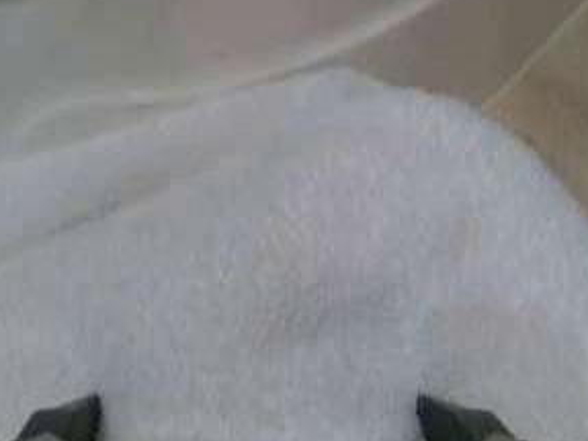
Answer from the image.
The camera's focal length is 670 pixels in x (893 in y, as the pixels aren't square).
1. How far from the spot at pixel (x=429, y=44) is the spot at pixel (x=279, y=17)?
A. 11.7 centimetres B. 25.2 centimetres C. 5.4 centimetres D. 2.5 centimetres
A. 11.7 centimetres
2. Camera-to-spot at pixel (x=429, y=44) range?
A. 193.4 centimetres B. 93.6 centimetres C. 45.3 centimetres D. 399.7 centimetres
C. 45.3 centimetres
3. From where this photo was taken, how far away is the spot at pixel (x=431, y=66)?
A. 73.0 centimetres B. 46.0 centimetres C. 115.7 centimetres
B. 46.0 centimetres
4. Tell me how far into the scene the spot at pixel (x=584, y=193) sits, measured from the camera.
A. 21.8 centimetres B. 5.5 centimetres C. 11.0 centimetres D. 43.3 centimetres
D. 43.3 centimetres
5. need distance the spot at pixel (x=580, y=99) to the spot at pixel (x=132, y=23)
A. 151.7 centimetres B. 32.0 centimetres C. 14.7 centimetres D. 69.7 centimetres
B. 32.0 centimetres
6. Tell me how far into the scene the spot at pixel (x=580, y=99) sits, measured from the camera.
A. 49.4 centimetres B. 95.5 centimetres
A. 49.4 centimetres
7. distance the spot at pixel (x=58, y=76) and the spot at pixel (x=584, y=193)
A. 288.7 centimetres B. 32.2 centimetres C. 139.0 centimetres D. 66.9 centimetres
B. 32.2 centimetres
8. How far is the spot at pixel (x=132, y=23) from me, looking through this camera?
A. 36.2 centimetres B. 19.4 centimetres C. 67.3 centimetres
A. 36.2 centimetres
